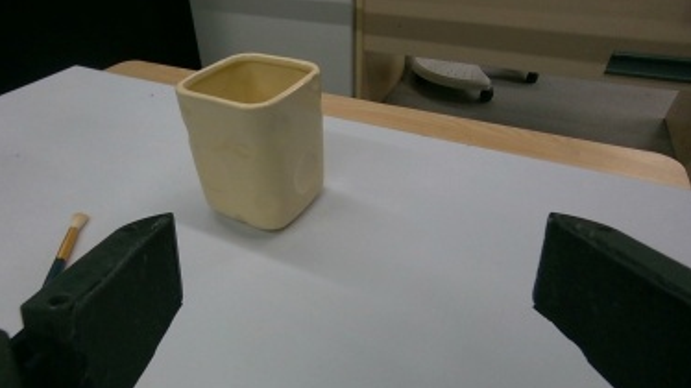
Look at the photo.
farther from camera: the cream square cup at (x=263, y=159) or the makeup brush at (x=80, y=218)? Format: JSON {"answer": "makeup brush"}
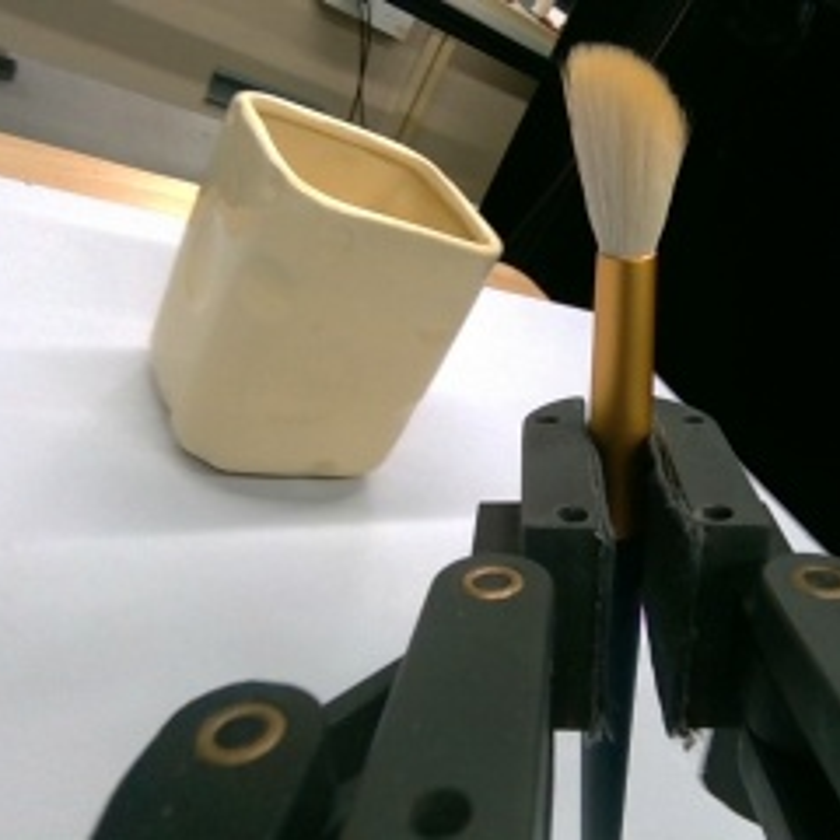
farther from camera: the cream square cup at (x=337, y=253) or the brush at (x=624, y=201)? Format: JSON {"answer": "cream square cup"}
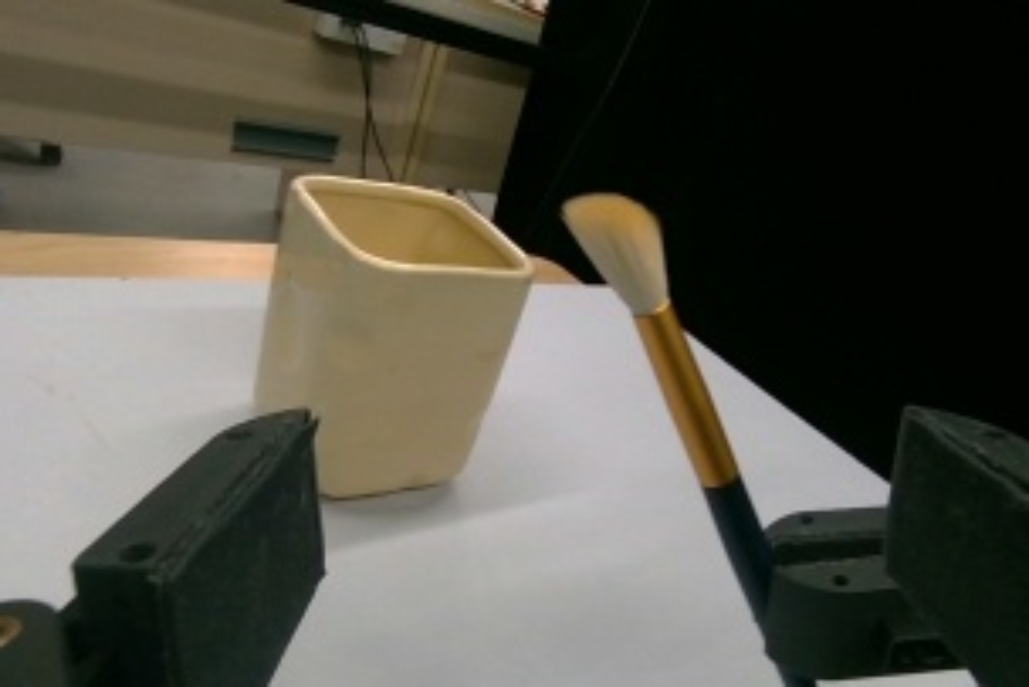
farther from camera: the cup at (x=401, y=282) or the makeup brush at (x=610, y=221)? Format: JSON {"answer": "cup"}
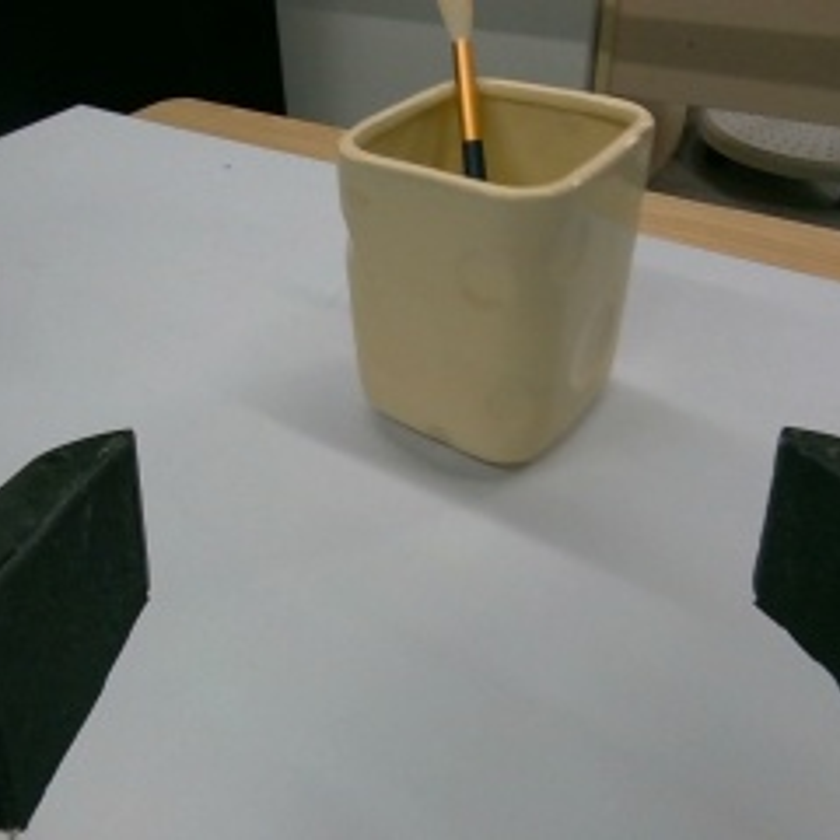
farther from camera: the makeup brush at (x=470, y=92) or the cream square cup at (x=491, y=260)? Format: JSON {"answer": "makeup brush"}
